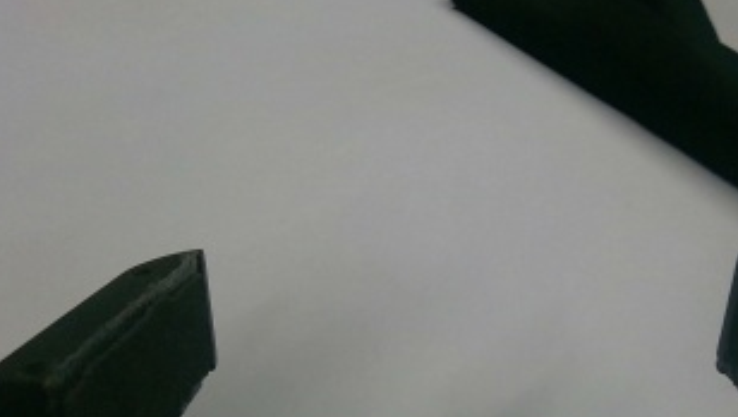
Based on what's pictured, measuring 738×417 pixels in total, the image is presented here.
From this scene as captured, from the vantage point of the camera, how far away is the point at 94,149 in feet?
0.758

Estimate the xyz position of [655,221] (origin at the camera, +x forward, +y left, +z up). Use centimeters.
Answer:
(23.5, -13.6, -0.6)

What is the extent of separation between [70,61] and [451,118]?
19.2 cm

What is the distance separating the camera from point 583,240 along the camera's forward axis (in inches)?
8.74

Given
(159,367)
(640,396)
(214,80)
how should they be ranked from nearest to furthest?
1. (159,367)
2. (640,396)
3. (214,80)

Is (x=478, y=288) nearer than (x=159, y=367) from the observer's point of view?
No

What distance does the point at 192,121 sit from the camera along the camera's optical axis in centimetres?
25.2

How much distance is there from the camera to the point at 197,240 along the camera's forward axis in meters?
0.201

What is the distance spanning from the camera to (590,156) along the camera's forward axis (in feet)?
0.880

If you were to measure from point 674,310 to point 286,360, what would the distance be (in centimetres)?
15.3

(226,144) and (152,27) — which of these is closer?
(226,144)

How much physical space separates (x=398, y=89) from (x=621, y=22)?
15.6 cm

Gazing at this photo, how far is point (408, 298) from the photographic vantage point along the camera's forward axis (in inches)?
7.53

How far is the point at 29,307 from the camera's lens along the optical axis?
0.175 m

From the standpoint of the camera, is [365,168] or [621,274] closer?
[621,274]

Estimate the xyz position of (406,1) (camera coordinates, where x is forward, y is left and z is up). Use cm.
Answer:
(37.8, -2.8, 14.8)

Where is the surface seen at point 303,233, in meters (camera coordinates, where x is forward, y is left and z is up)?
(0.209, 0.025, -0.010)

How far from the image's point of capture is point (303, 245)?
0.205m

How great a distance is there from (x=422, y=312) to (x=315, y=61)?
175 mm

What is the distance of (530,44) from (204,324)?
1.041 ft

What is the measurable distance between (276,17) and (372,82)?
3.38 inches

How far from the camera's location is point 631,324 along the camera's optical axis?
19.1 centimetres

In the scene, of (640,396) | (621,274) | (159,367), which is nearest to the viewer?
(159,367)
